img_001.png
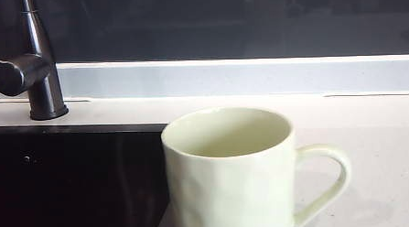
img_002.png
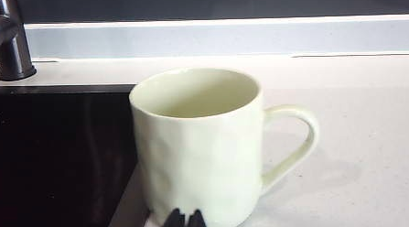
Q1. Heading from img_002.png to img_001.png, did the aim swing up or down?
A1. up

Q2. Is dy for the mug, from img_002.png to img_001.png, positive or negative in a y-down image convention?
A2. positive

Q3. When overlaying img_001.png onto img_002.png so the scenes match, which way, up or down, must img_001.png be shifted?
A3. up

